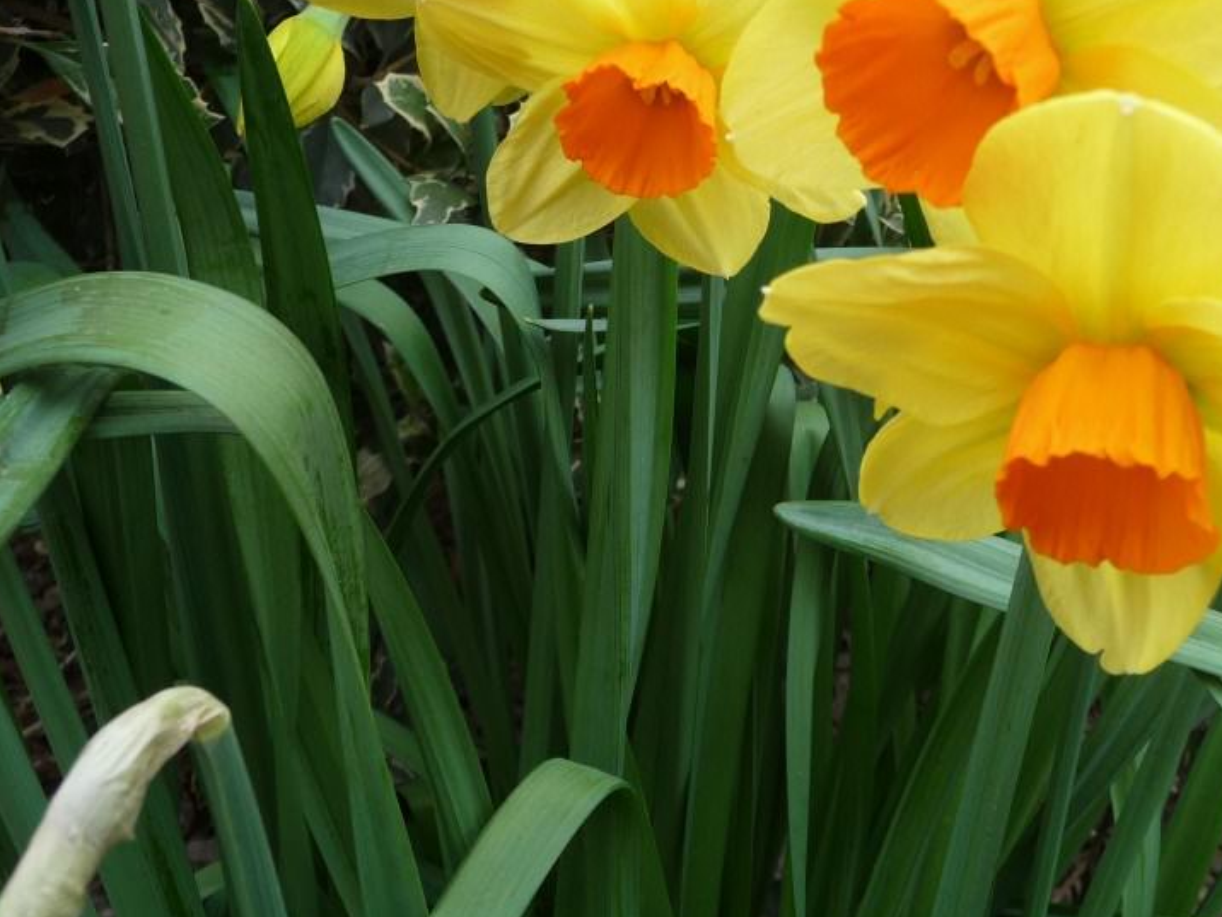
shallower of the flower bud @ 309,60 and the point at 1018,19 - the point at 1018,19
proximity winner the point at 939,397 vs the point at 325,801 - the point at 939,397
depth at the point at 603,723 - 35.9 centimetres
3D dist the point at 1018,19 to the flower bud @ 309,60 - 19.0 centimetres
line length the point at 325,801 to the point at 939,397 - 18.2 centimetres
